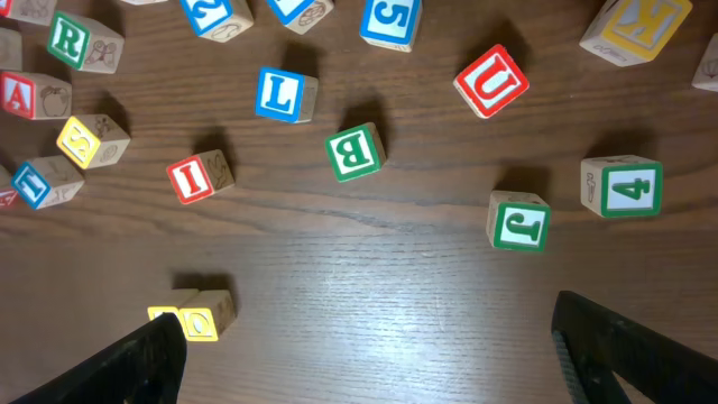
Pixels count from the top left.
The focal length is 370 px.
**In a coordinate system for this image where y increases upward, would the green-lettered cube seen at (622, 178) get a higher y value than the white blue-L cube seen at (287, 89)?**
no

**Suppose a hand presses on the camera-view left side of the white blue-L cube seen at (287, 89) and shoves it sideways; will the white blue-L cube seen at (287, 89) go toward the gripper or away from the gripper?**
toward the gripper

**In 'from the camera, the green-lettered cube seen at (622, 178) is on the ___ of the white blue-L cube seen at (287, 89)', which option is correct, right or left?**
right

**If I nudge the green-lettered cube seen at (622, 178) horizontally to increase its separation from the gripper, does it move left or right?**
right

